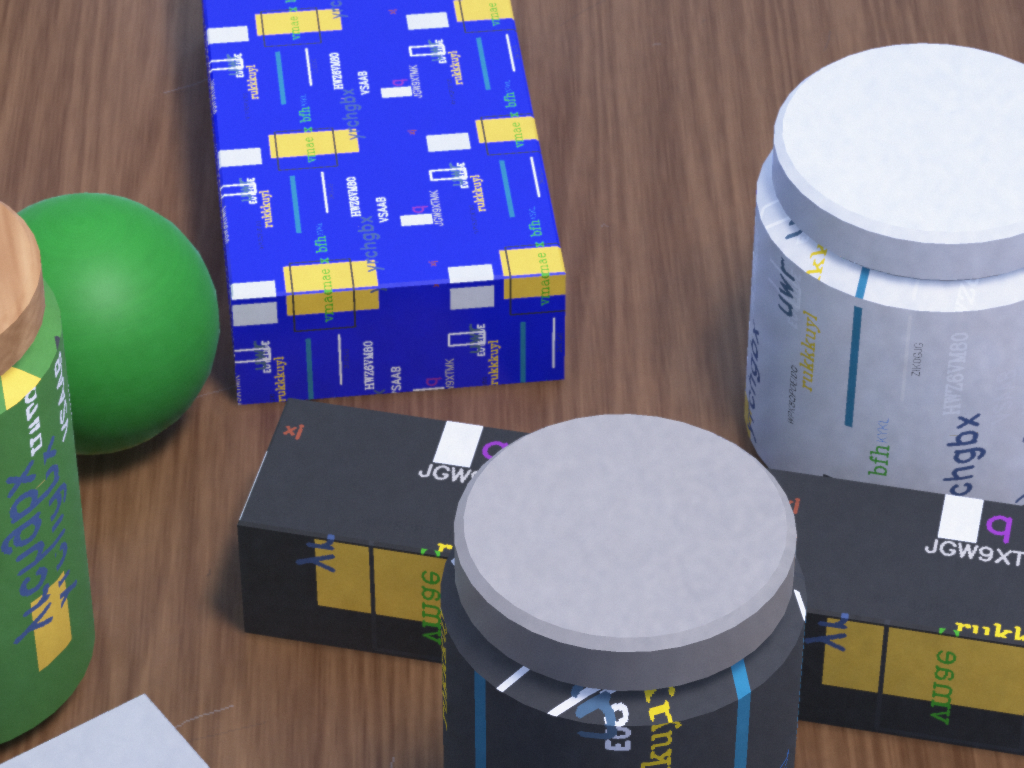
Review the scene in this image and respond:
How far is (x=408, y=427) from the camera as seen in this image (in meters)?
0.880

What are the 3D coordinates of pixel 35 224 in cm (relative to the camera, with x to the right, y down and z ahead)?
(-11.9, -4.0, 89.7)

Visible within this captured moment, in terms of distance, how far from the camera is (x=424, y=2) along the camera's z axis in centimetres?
101.5

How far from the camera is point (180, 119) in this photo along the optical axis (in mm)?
1036

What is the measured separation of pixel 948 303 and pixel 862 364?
0.029 m

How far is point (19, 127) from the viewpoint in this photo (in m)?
1.033

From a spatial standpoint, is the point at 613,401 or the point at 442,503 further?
the point at 613,401

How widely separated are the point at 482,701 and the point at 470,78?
297mm

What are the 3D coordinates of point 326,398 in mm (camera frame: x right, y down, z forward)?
(-49, 4, 946)

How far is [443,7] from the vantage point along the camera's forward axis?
101.3 cm

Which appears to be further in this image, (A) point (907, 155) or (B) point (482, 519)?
(A) point (907, 155)

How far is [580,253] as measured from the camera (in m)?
0.991

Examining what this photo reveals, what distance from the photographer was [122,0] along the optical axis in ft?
3.545

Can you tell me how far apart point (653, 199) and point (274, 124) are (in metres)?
0.112

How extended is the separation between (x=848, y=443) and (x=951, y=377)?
3.5 centimetres

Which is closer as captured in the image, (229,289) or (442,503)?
(442,503)

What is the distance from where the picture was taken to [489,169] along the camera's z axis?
958 mm
